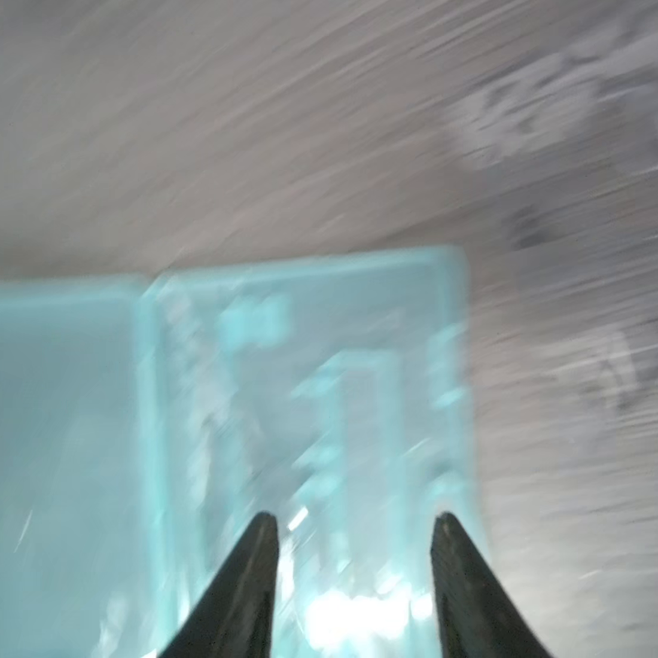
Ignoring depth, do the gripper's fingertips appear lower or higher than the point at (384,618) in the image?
higher
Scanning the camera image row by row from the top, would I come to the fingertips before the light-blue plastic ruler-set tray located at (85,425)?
no
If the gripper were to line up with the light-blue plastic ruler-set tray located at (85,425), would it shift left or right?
left
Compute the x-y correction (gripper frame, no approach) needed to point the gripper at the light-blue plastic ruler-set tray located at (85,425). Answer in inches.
left: 6.6; down: 3.1
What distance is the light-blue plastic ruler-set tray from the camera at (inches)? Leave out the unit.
9.3
